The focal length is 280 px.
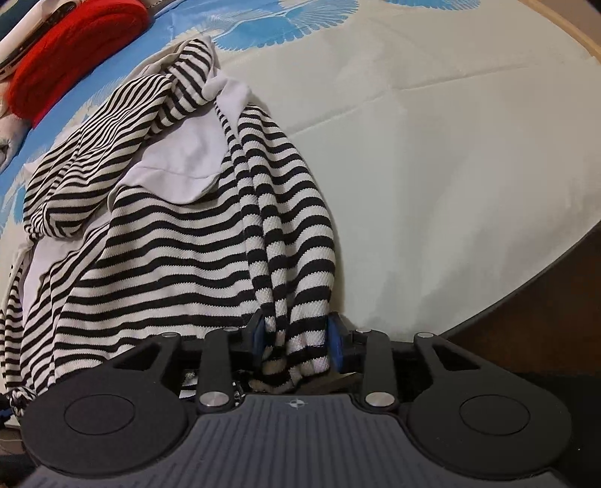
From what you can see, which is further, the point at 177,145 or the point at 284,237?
the point at 177,145

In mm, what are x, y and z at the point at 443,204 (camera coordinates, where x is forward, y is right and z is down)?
(186, 106, -36)

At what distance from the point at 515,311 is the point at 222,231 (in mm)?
218

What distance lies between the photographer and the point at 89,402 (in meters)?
0.045

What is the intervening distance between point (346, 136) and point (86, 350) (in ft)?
0.938

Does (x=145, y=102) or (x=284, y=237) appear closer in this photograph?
(x=284, y=237)

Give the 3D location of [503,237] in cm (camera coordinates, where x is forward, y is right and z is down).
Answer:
(16.7, 14.9, -1.1)

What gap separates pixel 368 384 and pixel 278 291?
90mm

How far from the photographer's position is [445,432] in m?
0.043

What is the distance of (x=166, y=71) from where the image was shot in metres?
0.327

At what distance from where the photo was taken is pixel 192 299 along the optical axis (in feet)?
0.593

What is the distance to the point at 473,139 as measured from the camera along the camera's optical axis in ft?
0.652

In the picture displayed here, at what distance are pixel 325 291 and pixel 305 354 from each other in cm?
3.4

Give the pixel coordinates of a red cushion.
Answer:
[75, 49]

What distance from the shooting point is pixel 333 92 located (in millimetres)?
256

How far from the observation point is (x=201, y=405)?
0.180 feet

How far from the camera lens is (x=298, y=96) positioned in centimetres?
26.5

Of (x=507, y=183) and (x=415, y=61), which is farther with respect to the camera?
(x=415, y=61)
